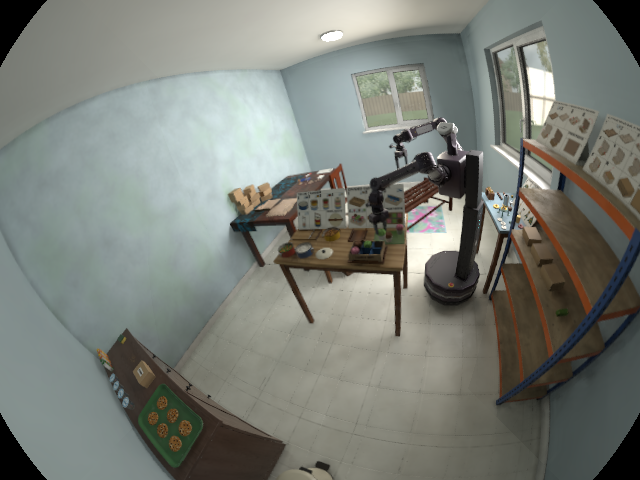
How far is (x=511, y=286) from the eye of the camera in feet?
3.688

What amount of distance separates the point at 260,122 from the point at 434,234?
2.929 meters

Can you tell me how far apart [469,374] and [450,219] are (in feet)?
6.928

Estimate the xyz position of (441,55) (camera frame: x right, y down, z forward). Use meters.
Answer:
(1.875, -2.847, 2.151)

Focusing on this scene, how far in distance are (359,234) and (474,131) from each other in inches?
122.20

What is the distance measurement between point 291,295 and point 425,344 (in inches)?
57.41

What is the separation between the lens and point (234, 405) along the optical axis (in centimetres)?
136.2

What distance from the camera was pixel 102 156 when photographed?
1084 millimetres

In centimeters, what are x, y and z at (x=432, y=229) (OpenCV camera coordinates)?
(146.0, -13.6, 258.8)

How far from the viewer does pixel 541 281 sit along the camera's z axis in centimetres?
74.9

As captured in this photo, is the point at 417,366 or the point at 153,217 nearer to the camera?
the point at 417,366

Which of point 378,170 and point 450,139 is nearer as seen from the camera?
point 450,139

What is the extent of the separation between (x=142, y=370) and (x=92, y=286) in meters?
0.914

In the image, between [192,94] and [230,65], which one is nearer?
[192,94]

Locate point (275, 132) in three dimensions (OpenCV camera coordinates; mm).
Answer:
(-731, -1766, 3256)

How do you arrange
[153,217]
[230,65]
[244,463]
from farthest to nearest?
[230,65], [153,217], [244,463]

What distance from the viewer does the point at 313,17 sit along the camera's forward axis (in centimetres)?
135.0

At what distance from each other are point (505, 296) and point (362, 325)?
4.367 ft

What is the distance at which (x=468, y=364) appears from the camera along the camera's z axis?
3.845 feet

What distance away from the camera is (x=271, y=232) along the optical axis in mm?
3265

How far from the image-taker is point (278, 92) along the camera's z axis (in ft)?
10.617

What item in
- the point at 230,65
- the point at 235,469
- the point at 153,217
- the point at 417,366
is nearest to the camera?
the point at 235,469

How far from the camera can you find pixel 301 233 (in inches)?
68.78
